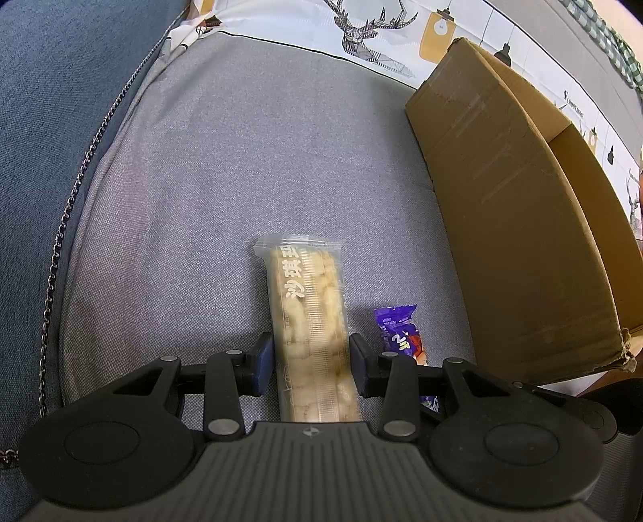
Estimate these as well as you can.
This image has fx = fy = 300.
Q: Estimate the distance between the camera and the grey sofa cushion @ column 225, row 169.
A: 212 millimetres
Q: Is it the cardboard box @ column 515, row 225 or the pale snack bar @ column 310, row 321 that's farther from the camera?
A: The cardboard box
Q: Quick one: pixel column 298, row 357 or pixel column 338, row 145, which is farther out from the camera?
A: Pixel column 338, row 145
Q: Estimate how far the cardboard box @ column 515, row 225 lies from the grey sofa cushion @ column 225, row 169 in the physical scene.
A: 226 millimetres
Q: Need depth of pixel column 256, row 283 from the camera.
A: 184 millimetres
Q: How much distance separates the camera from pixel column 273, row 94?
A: 266 millimetres
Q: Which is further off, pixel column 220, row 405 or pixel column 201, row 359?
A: Pixel column 201, row 359
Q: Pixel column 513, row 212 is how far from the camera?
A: 191 millimetres
